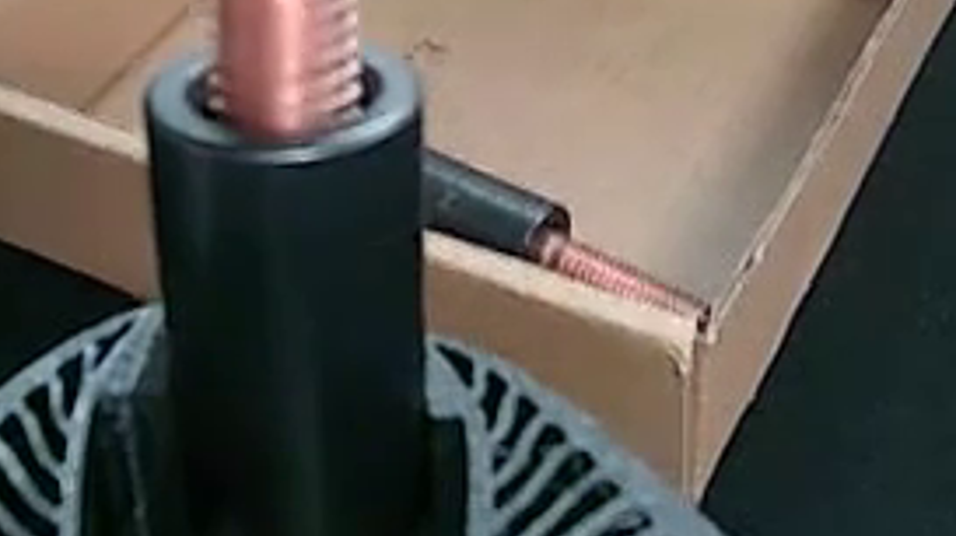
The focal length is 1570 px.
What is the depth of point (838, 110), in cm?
29.0
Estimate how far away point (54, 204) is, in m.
0.30
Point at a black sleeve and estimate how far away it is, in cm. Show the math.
Location: (278, 275)
Endpoints: (168, 336), (423, 322)
Size in the image = sqrt((423 - 168)^2 + (336 - 322)^2) = 255 px
Physical size: about 1.9 cm
Distance = focal length * physical size / size in the image = 1570 * 1.9 / 255 = 11.7 cm
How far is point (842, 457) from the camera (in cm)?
27.4
